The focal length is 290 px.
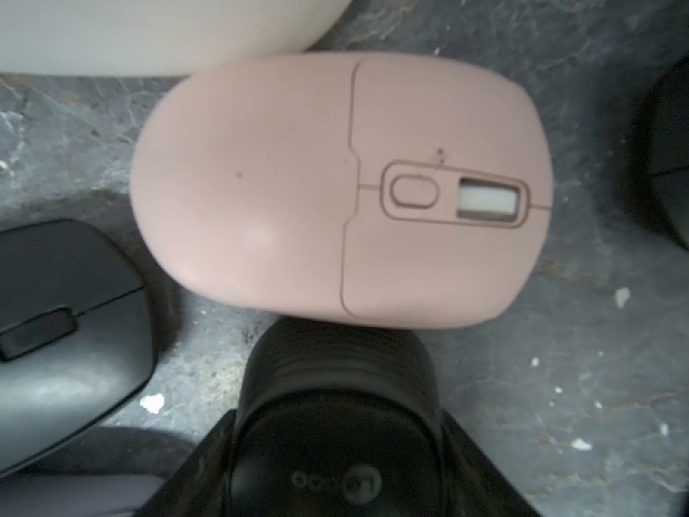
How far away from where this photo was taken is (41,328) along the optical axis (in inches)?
2.84

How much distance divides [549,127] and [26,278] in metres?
0.149

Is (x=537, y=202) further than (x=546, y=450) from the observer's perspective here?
No

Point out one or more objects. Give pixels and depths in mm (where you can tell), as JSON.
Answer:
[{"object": "pink mouse", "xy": [301, 188]}, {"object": "black mouse", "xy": [73, 371], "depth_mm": 75}]

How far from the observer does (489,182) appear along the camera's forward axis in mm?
63

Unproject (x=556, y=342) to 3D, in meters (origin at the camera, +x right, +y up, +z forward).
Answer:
(0.068, -0.025, 0.093)

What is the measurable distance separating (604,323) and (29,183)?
0.187 meters

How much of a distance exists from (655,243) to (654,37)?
55mm

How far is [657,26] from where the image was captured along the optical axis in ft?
0.275

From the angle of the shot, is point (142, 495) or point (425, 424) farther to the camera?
point (142, 495)

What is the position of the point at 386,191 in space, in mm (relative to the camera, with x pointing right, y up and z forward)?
(8, 12, 57)

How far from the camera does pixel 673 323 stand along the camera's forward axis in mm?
92

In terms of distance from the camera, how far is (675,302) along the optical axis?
9.1 cm

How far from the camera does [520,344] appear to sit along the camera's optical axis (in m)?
0.093

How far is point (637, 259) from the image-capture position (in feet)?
0.294

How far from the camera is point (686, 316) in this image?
9.1cm

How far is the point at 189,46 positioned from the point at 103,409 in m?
0.089
